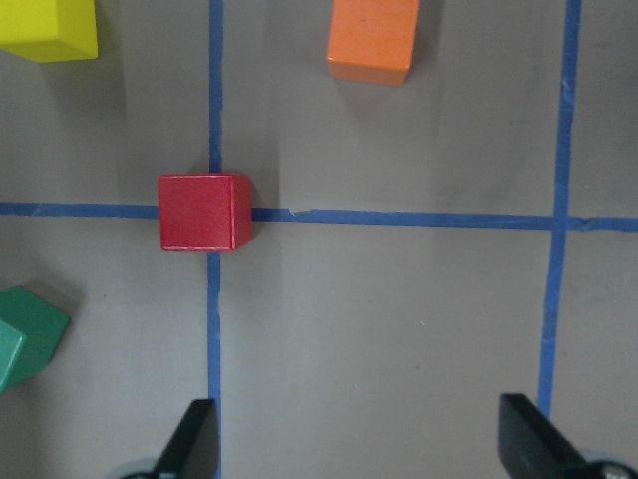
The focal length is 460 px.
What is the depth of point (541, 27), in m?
0.309
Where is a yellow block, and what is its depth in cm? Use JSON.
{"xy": [41, 30], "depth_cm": 28.5}
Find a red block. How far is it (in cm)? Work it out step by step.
Location: (204, 207)
Opposite edges: (159, 213), (250, 213)
Apparent size = 250 - 159 = 91 px
Physical size ≈ 6.0 cm
Depth = focal length · physical size / apparent size = 460 · 6.0 / 91 = 30.3 cm
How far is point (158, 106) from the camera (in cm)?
33.5
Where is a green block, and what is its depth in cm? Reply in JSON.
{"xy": [32, 324], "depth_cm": 32.4}
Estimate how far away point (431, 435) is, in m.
0.348
